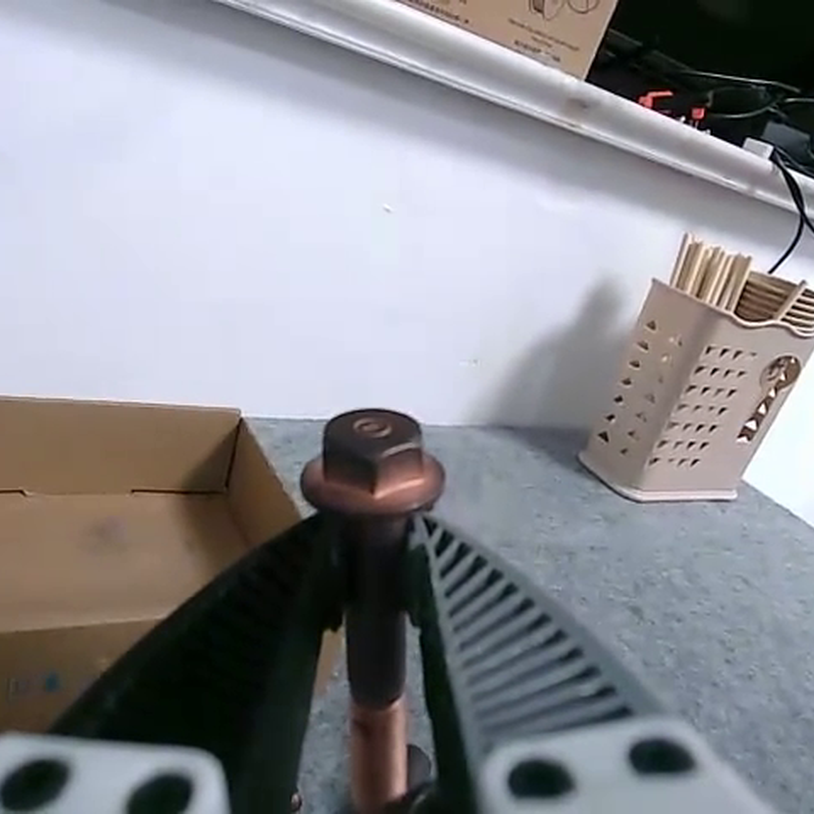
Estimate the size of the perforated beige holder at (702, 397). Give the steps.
Physical size ≈ 15.3 cm
Edge pixels: (657, 499), (734, 316)
Size in the image = √((734 − 657)² + (499 − 316)²) = 199 px
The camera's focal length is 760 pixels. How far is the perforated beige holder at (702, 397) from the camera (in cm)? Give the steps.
Depth = focal length × physical size ÷ size in the image = 760 × 15.3 ÷ 199 = 58.4 cm
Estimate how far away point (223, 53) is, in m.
0.408
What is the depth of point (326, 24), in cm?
40.7
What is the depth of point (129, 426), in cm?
37.1
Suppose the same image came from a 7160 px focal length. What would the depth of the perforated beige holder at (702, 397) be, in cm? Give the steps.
Depth = focal length × physical size ÷ size in the image = 7160 × 15.3 ÷ 199 = 550.5 cm
